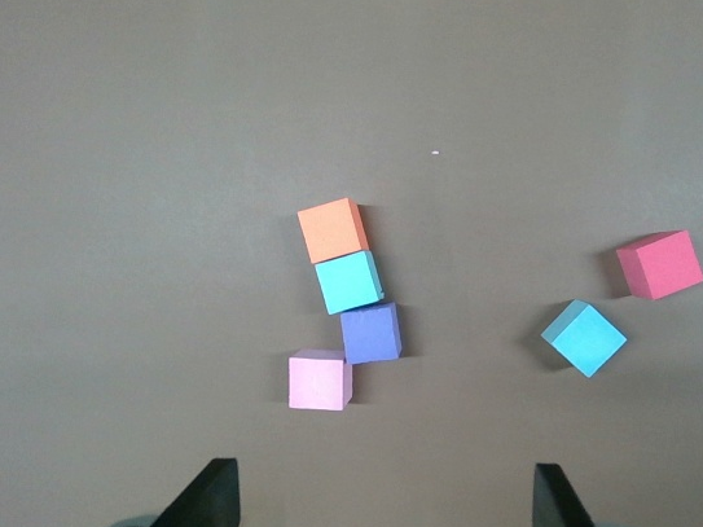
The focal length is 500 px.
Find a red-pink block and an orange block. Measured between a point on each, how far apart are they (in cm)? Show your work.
Red-pink block: pixel (660, 264), depth ≈ 55.1 cm
Orange block: pixel (332, 225), depth ≈ 55.9 cm
Gap in the image plane ≈ 36.6 cm
Depth gap = 55.9 − 55.1 = 0.8 cm
Distance = √(gap in the image plane² + depth gap²) = √(36.6² + 0.8²) = 36.6 cm
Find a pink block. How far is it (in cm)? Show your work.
Position in the image: (320, 372)
Edge pixels: (320, 350), (320, 408)
Span in pixels = 408 − 350 = 58 px
Physical span ≈ 6.8 cm
Distance = focal length × physical span / span in pixels = 500 × 6.8 / 58 = 58.6 cm
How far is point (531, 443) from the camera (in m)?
0.634
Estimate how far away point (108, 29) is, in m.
0.607
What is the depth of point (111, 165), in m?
0.622
